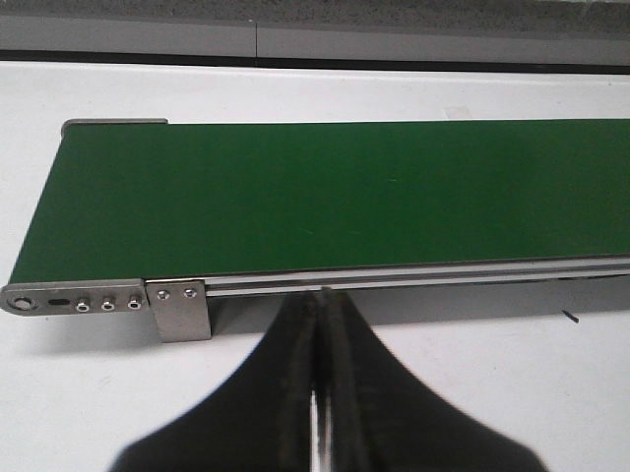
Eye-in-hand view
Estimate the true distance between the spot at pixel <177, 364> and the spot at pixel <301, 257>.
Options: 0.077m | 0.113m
0.113m
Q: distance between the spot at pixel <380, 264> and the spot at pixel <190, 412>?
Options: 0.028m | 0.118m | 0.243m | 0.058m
0.243m
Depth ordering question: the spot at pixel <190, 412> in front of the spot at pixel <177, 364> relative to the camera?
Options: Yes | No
Yes
